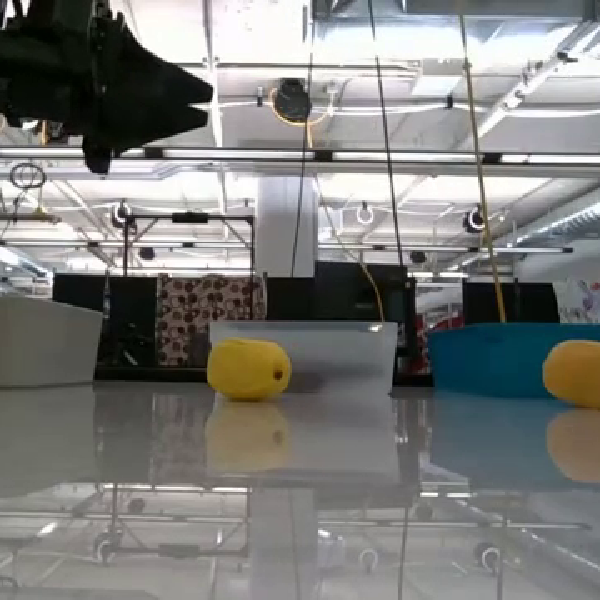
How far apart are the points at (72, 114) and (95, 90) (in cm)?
2.8
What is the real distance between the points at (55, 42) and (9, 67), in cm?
7.8
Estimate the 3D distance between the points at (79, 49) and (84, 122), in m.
0.147
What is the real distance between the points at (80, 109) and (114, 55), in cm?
7.8
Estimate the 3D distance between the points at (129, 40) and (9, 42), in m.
0.080
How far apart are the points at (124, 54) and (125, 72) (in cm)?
1.2
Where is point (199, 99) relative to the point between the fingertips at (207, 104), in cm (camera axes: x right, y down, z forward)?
-0.5, 0.4, -2.0
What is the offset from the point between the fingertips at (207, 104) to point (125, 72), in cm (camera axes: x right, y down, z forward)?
-5.4, -0.8, -3.7
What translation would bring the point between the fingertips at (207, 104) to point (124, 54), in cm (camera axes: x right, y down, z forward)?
-5.5, -2.0, -3.9
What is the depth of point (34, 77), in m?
0.366
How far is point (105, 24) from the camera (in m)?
0.351
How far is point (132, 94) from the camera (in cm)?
35.9
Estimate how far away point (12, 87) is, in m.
0.368
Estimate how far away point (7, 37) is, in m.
0.366
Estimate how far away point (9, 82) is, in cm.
36.4
